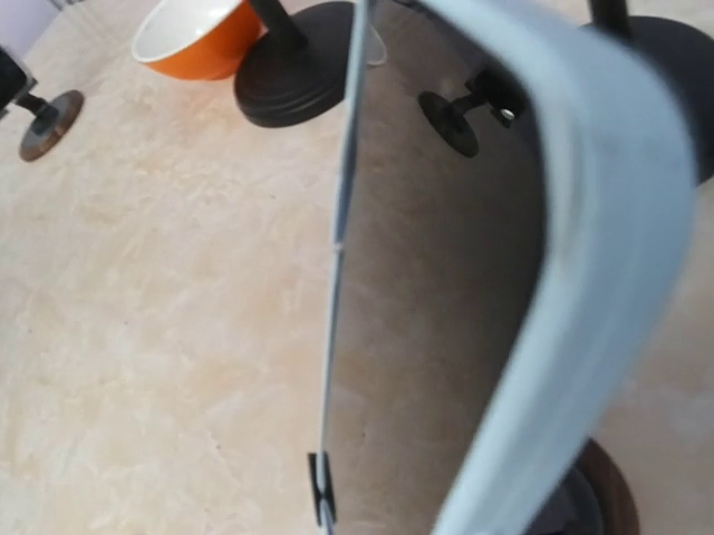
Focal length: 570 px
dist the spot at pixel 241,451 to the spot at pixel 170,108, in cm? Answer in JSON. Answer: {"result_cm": 30.7}
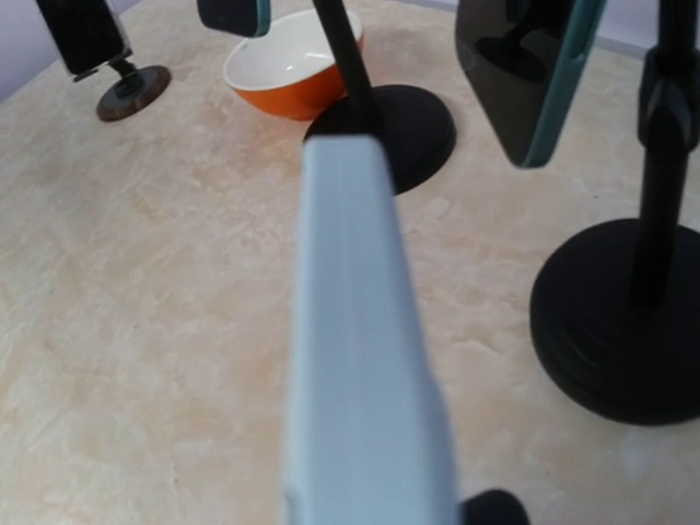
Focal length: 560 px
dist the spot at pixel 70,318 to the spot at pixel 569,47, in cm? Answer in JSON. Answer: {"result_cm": 38.1}
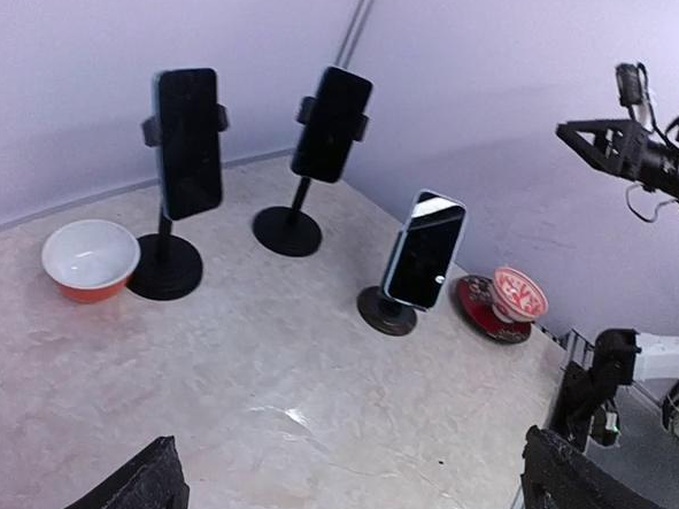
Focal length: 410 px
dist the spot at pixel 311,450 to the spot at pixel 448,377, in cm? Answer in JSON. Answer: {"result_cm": 23.1}
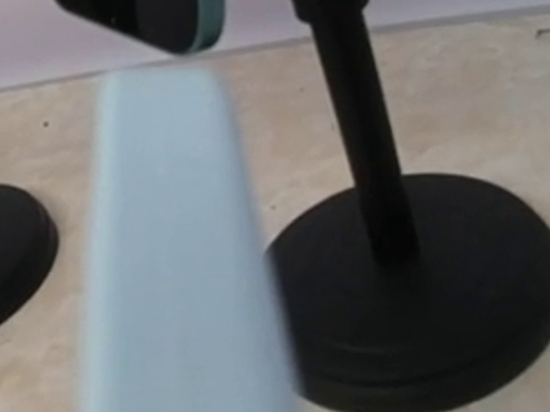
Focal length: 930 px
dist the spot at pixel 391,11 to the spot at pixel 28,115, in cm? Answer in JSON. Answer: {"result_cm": 22.1}
